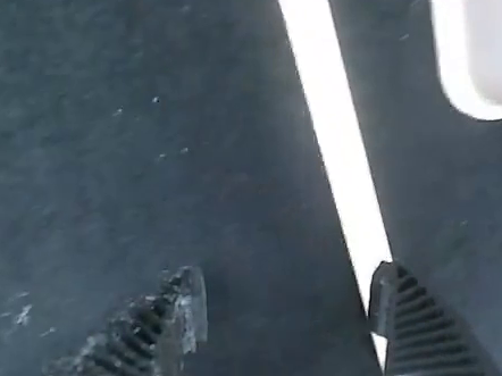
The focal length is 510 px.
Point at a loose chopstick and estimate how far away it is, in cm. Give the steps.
Position in the image: (324, 111)
Edges: (311, 121), (355, 109)
Size in pixels = sqrt((355 - 311)^2 + (121 - 109)^2) = 46 px
Physical size: about 1.3 cm
Distance = focal length * physical size / size in pixels = 510 * 1.3 / 46 = 14.4 cm
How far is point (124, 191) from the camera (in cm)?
13.0
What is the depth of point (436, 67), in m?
0.14
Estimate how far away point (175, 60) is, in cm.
12.3
